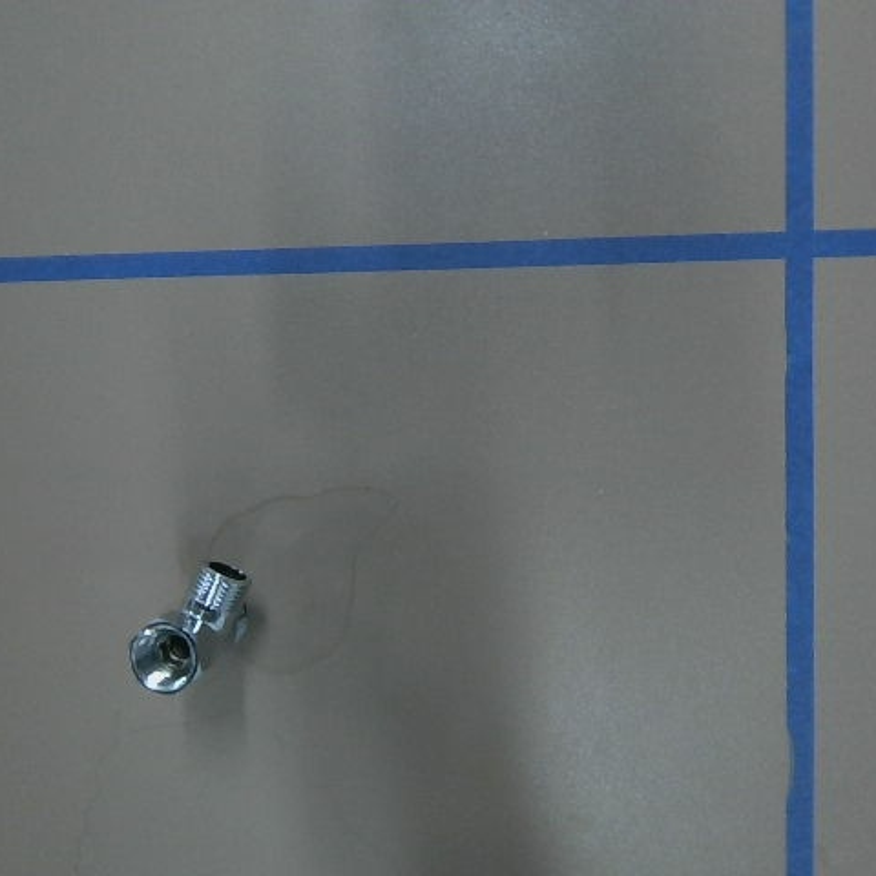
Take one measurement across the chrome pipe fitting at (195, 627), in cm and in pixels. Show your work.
True span ≈ 5.1 cm
Edges: (141, 684), (247, 575)
Span in the image = √((247 - 141)² + (684 - 575)²) = 152 px
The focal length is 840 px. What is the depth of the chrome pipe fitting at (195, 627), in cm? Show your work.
Depth = focal length × true span / span in the image = 840 × 5.1 / 152 = 28.2 cm
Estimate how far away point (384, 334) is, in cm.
33.2
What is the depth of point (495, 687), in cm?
33.0
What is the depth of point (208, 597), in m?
0.30
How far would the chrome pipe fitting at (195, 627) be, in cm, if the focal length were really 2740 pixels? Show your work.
Depth = focal length × true span / span in the image = 2740 × 5.1 / 152 = 91.9 cm
